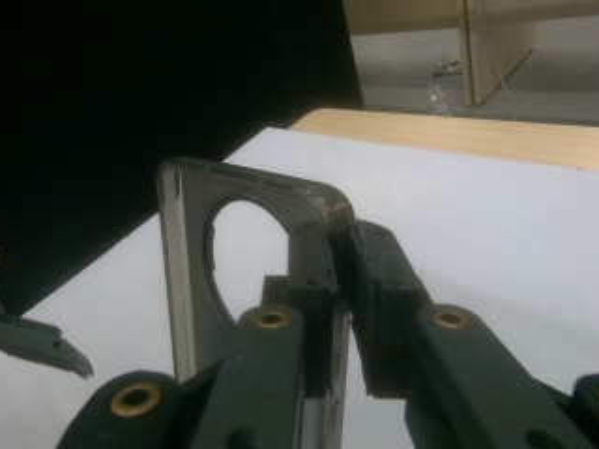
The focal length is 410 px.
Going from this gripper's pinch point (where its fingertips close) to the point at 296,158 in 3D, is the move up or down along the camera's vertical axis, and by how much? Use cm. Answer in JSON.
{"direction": "up", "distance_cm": 8.8}

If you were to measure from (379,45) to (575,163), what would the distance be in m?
2.60

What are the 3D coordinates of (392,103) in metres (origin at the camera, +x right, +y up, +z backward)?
(0.458, 0.596, -2.009)

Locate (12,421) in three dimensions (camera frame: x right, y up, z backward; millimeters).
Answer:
(-227, -156, -319)

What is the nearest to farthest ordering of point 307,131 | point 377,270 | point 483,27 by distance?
point 377,270 < point 307,131 < point 483,27

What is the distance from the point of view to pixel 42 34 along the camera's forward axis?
788mm

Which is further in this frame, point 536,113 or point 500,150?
point 536,113

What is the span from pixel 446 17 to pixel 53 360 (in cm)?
180.2

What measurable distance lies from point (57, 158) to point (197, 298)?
817 millimetres

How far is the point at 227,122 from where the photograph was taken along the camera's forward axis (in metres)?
1.22

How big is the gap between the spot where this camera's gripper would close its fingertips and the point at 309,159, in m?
0.38

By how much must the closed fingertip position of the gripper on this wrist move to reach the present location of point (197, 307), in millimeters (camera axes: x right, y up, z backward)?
(-49, -26, -48)

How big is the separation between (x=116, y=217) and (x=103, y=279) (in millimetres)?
556

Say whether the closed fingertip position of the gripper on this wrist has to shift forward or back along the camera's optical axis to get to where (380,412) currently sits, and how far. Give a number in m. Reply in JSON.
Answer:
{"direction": "forward", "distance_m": 0.119}

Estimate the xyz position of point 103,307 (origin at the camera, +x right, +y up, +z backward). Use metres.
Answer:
(-0.189, -0.080, -0.391)

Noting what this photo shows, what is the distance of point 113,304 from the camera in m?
0.39

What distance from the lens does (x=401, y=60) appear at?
2360 millimetres

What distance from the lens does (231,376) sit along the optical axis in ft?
0.18

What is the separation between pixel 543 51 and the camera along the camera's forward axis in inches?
75.77

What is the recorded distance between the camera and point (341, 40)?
1336 mm

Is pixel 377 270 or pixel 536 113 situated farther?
pixel 536 113

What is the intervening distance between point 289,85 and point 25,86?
87.5 centimetres

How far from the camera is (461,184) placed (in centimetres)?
35.9

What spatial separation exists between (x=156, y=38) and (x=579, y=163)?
964 mm

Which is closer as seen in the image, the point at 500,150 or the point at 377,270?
the point at 377,270

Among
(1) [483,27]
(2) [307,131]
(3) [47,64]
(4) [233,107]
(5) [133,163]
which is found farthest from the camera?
(1) [483,27]

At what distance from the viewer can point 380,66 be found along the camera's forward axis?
7.885 feet
